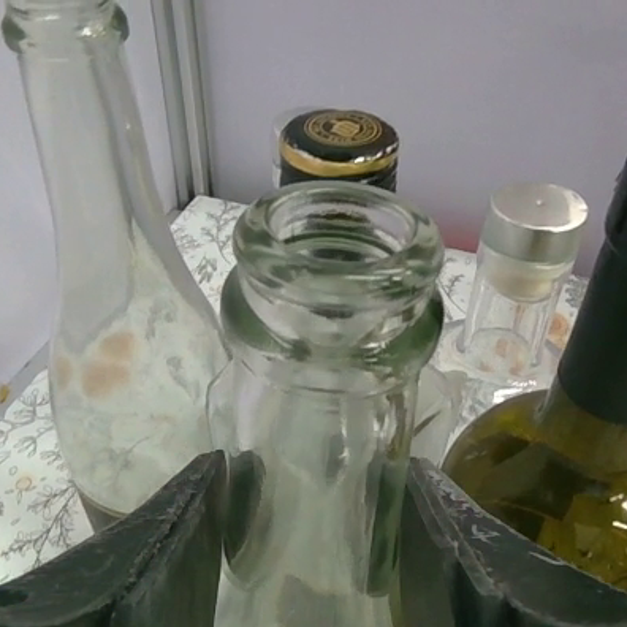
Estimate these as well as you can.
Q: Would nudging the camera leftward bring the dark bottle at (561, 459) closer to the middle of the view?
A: no
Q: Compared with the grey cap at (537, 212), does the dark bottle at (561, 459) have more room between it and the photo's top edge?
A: yes
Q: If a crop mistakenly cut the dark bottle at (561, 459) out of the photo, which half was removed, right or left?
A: right
